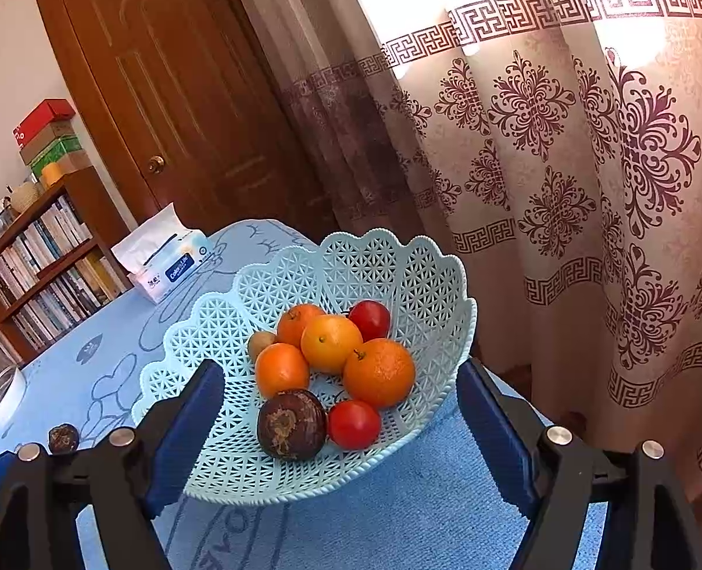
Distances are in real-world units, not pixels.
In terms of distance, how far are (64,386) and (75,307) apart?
113.4 centimetres

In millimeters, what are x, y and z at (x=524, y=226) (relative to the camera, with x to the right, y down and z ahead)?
(247, -81, 460)

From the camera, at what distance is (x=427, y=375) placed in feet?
0.625

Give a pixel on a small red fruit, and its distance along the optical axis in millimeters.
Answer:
(354, 425), 169 millimeters

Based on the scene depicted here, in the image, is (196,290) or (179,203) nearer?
(196,290)

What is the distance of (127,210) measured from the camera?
4.144 feet

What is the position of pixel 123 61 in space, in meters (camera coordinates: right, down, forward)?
(-0.896, -0.880, 0.992)

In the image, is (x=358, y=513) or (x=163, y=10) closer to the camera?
(x=358, y=513)

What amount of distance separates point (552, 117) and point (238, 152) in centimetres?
119.4

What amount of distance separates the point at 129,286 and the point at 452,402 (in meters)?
1.349

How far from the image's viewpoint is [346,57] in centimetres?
81.4

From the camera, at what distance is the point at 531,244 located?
1.538ft

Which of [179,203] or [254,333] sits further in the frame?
[179,203]

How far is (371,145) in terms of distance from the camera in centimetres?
94.0

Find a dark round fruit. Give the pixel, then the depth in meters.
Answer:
[292,425], 0.179 meters

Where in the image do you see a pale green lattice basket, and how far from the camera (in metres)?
(382, 250), 0.264 metres

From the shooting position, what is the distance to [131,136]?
1.143m

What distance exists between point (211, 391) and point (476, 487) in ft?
0.384

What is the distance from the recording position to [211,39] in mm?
1059

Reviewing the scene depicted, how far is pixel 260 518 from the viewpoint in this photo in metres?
0.159
